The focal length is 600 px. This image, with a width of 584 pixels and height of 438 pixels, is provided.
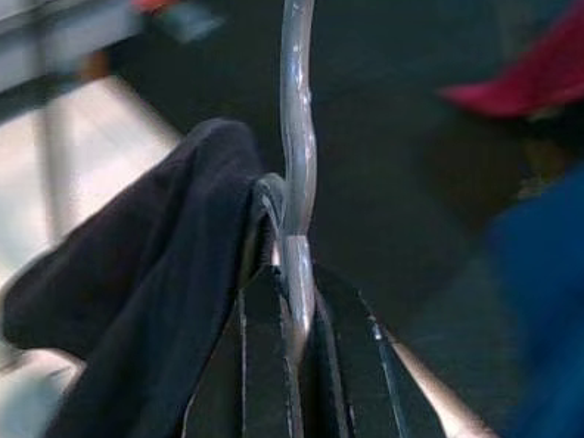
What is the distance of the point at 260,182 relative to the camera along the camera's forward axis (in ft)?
0.394

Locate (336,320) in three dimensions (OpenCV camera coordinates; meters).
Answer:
(0.006, 0.014, 0.084)

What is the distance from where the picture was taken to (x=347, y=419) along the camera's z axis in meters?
0.071

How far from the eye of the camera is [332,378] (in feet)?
0.248

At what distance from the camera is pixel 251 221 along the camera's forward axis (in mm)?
129

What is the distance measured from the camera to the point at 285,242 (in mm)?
96

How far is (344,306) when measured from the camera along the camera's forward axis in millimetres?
87

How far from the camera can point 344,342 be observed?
8.0 cm

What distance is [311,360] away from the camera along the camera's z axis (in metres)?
0.081

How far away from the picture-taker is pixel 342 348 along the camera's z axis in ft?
0.260
